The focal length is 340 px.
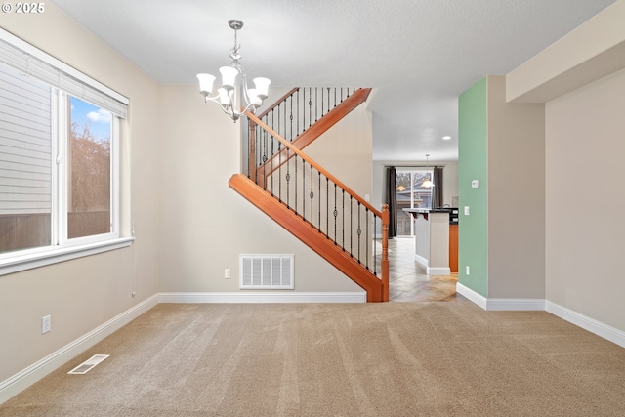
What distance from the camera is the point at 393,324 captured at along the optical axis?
11.4ft

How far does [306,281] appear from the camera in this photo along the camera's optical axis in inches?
169

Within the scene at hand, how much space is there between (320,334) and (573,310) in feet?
8.77

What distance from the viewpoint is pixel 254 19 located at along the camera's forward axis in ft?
8.96

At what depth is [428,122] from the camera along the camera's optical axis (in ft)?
20.3

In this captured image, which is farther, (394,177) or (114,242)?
(394,177)

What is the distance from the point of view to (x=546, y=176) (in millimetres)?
3938

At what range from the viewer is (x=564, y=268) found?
145 inches

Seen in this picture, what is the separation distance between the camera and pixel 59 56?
2.59m

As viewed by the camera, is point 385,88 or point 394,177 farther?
point 394,177

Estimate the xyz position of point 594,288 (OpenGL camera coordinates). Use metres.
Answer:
(2.74, -0.78, -3.31)

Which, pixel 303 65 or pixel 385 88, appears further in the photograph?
pixel 385 88

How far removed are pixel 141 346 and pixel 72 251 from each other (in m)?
0.98

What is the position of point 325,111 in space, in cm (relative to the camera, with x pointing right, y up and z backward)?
(23, 169, -595)

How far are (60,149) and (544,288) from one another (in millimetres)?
5082

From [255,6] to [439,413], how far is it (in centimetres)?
301

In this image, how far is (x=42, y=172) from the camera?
255 centimetres

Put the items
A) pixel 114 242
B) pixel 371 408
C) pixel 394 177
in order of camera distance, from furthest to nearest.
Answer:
1. pixel 394 177
2. pixel 114 242
3. pixel 371 408

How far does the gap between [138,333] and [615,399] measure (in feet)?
12.2

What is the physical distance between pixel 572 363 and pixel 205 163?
409 cm

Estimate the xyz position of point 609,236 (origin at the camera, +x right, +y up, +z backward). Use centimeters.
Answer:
(275, -26, -315)

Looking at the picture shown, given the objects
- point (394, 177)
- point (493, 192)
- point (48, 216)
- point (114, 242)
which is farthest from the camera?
point (394, 177)

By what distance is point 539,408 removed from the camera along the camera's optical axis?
6.66ft
